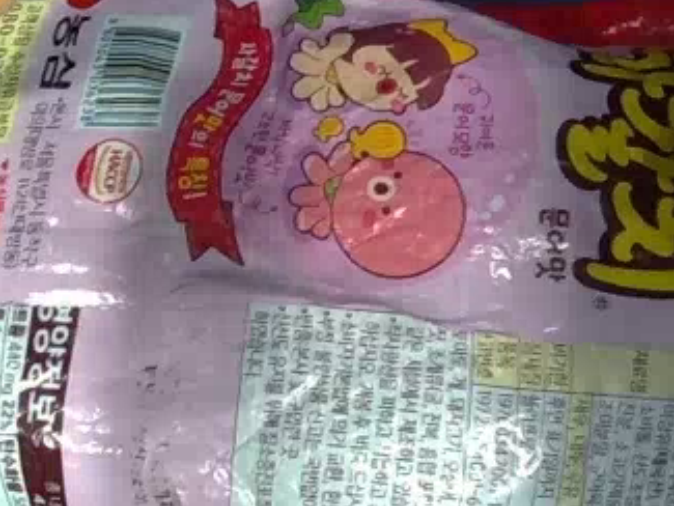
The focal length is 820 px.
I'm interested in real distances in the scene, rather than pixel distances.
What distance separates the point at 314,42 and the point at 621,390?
3.86 inches

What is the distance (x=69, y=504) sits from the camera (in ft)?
0.529

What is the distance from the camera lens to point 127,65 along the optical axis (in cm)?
18.2

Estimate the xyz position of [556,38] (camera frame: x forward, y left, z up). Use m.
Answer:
(0.197, -0.052, 0.051)

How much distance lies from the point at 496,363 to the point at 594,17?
98mm

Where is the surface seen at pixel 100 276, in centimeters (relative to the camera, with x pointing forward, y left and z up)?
(16.6, 4.8, -0.5)

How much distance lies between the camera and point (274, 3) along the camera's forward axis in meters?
0.192

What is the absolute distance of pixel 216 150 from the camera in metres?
0.172

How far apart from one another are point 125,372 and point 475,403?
0.069m

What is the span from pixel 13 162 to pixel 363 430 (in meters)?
0.095

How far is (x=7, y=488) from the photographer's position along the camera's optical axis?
0.534ft

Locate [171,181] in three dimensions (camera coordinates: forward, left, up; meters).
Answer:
(0.171, 0.034, 0.015)

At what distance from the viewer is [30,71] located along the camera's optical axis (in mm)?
185

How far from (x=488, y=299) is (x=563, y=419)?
2.8 cm

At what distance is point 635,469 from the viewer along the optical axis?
16.0 centimetres

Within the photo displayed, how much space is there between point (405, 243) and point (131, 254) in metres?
0.056

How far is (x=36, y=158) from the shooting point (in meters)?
0.176

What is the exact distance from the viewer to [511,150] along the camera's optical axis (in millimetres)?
168
